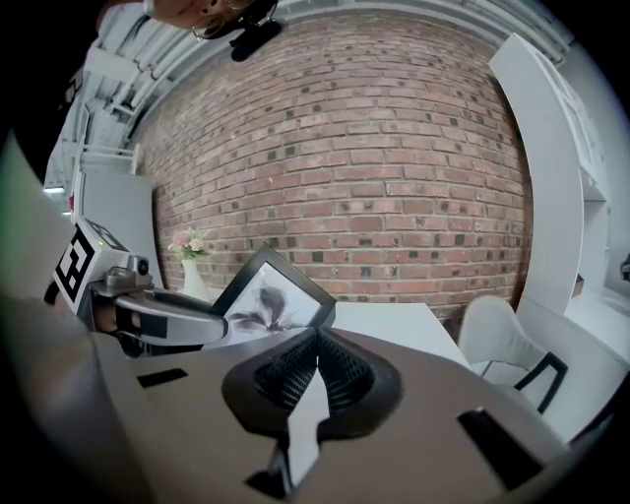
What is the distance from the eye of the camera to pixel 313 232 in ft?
1.806

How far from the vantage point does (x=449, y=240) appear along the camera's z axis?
44.3 cm

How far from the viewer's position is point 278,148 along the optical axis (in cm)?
51.5

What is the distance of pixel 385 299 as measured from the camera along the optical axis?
0.537m

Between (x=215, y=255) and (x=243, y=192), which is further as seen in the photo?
(x=215, y=255)

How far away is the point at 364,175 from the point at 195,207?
2.827 feet

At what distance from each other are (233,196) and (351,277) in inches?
24.32

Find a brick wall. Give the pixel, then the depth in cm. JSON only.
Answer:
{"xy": [375, 149], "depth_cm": 44.4}

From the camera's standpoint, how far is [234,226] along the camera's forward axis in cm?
62.5

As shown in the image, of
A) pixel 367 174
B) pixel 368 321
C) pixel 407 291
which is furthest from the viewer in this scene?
pixel 407 291

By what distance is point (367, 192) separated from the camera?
0.480 metres

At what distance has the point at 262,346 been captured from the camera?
7.5 centimetres

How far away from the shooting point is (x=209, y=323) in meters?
0.111

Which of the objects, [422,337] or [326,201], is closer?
[422,337]

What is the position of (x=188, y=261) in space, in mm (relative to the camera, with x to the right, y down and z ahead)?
(-491, 31, 460)

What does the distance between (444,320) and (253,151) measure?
1099mm

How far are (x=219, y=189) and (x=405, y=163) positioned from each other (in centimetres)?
80.3

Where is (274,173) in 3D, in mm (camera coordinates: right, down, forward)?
(-174, -316, 538)
